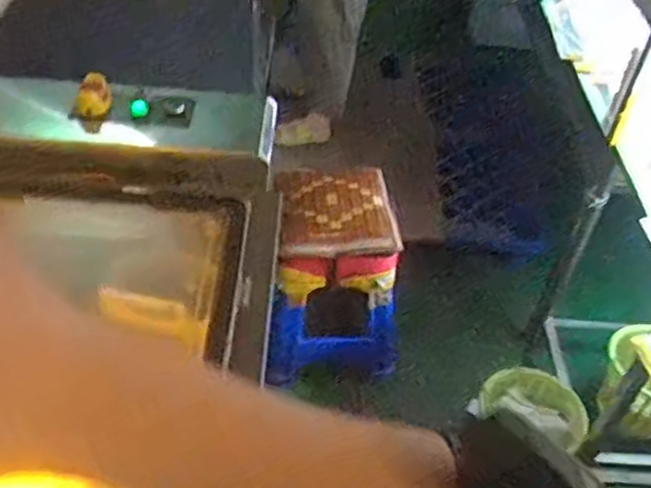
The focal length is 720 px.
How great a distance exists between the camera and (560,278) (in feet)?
6.449

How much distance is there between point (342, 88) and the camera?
2.386 meters

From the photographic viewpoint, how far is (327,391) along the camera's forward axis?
195.9 centimetres

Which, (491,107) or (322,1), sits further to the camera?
(491,107)

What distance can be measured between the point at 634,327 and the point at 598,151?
45.0 centimetres

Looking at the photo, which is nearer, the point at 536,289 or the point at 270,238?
the point at 270,238

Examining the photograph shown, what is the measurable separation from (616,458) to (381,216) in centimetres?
89.8

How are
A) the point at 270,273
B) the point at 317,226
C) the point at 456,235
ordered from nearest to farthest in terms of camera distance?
1. the point at 270,273
2. the point at 317,226
3. the point at 456,235

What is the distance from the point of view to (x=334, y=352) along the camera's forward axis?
198.4 centimetres

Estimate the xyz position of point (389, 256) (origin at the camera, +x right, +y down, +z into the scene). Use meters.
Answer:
(0.159, 0.032, 1.796)

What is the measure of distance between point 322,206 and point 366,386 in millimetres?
553

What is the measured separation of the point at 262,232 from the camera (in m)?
1.047

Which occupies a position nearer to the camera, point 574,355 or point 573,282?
point 573,282

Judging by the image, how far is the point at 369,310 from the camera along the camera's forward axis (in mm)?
1933

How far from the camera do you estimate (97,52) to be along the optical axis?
6.927 feet

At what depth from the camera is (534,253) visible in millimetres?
2078

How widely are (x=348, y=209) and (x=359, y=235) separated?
7.2 cm

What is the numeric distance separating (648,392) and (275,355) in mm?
953

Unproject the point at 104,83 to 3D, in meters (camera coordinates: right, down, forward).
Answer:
(-0.345, -0.250, 1.126)

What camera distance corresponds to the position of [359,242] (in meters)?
1.784

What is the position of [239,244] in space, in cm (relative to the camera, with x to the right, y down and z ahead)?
(-12.0, 0.1, 100.3)

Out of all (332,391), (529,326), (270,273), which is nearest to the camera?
(270,273)

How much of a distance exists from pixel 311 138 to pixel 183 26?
81.5 cm
